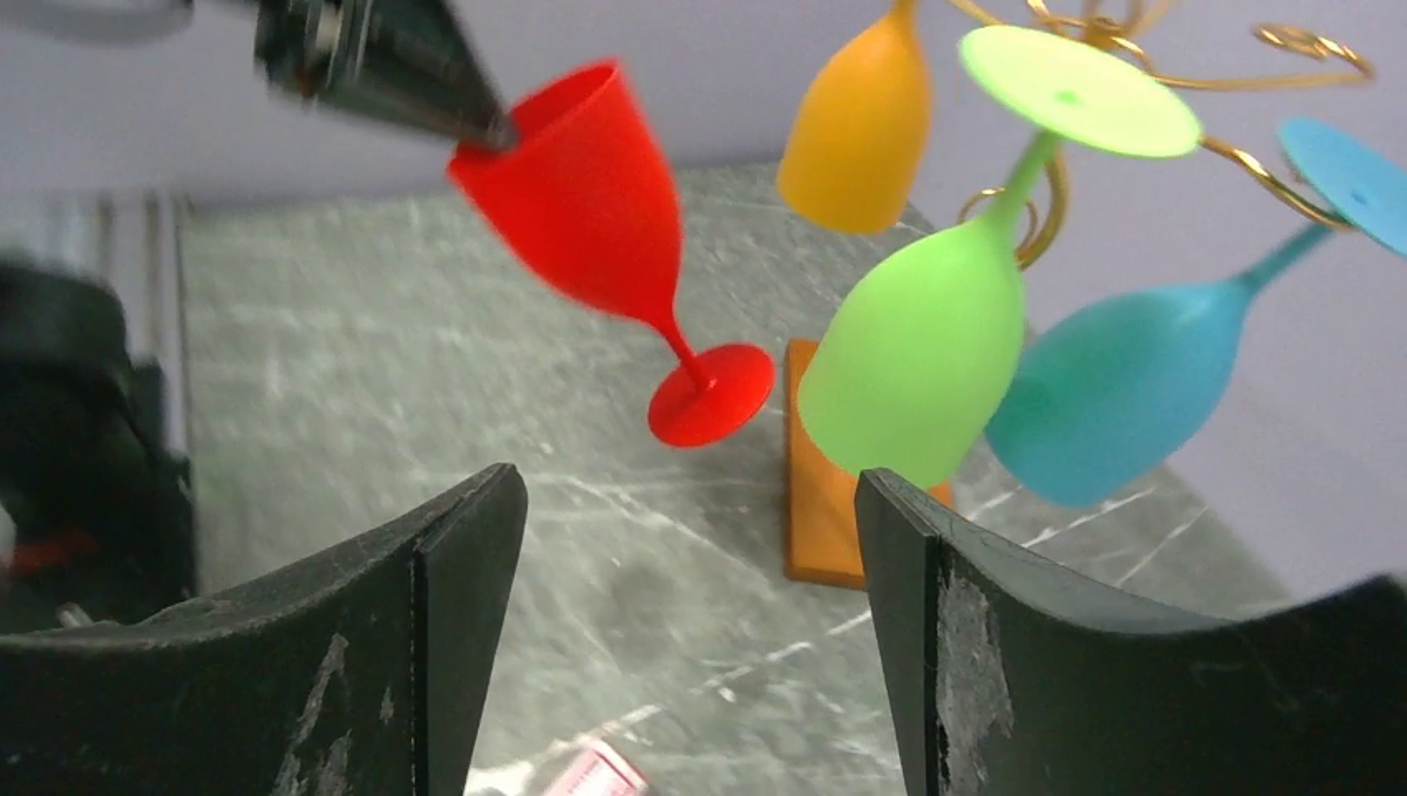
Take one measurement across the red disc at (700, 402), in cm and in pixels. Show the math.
Real size ≈ 7.3 cm
Endpoints: (652, 431), (772, 361)
Size in pixels = √((772 − 652)² + (431 − 361)²) = 139 px
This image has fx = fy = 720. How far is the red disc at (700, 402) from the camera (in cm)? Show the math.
Depth = focal length × real size / size in pixels = 720 × 7.3 / 139 = 37.8 cm
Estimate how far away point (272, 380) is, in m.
0.50
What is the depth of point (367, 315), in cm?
55.2
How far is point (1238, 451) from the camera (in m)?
0.57
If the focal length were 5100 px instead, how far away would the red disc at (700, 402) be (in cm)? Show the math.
Depth = focal length × real size / size in pixels = 5100 × 7.3 / 139 = 267.8 cm
